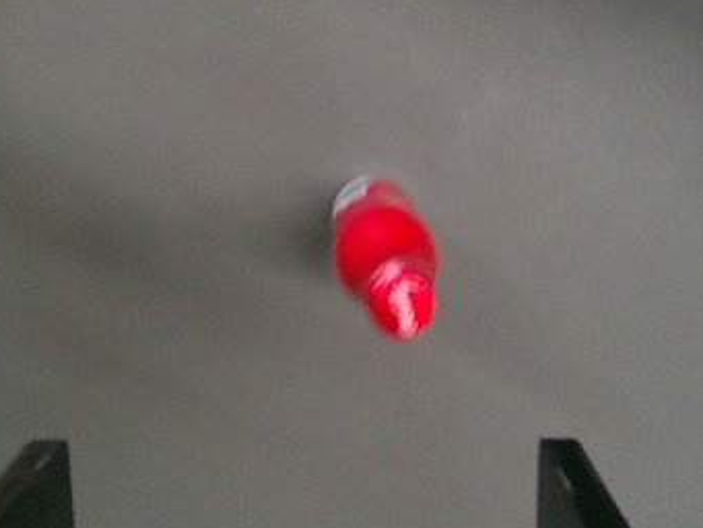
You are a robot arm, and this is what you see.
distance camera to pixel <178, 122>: 465 mm.
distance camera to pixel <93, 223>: 477 mm.
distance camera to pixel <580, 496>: 118 mm.
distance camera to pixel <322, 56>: 460 mm.
